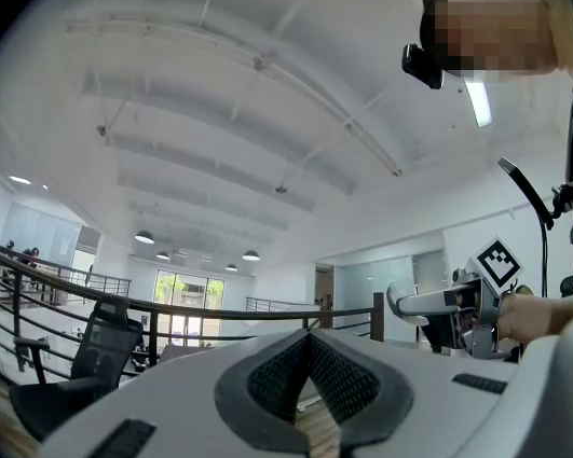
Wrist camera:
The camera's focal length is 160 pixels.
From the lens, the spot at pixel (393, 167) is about 265 cm away.
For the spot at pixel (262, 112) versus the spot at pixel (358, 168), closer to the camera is the spot at pixel (262, 112).
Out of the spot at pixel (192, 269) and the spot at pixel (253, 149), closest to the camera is the spot at pixel (253, 149).
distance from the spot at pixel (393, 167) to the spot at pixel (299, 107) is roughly 198 cm
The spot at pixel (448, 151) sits 199 cm from the camera.
